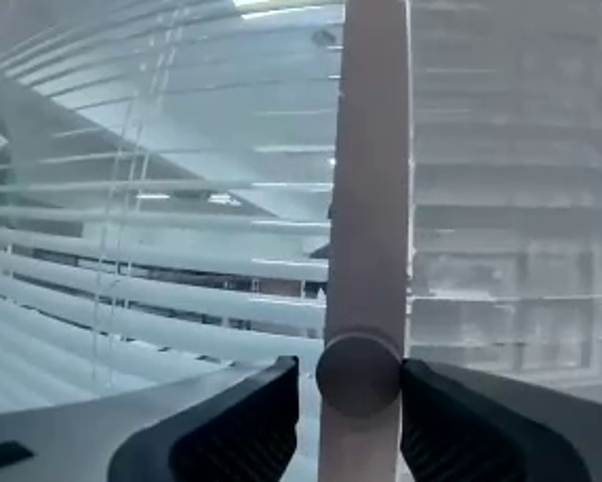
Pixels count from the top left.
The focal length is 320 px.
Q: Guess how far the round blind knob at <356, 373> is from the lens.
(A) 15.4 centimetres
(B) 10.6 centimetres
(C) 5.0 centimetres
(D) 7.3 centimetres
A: B
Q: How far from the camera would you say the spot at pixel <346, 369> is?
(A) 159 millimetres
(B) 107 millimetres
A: B
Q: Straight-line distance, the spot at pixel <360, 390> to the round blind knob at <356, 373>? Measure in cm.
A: 0.7 centimetres
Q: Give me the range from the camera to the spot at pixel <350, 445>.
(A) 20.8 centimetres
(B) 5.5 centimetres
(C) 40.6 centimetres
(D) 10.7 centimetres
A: D
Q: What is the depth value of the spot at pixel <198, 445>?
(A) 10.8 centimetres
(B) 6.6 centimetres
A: B
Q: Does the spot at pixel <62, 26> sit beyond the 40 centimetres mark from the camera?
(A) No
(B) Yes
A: A
